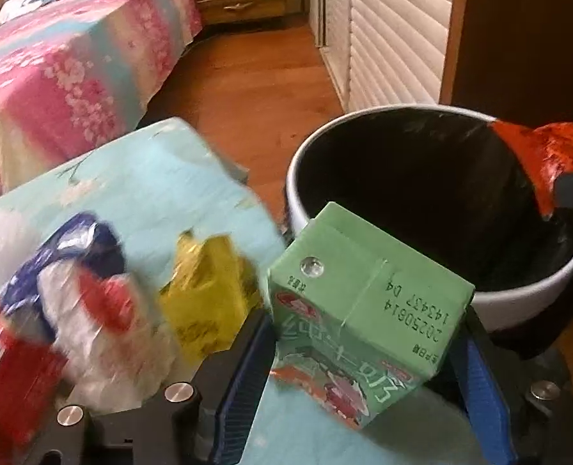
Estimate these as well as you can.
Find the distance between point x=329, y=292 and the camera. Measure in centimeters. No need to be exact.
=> I'd estimate 9 centimeters.
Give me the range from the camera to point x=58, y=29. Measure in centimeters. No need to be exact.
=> Looks like 80 centimeters.
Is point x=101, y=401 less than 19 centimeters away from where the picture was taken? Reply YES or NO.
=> YES.
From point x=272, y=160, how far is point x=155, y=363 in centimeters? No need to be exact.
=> About 96 centimeters, straight-line.
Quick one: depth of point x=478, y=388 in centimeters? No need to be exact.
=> Approximately 8 centimeters.
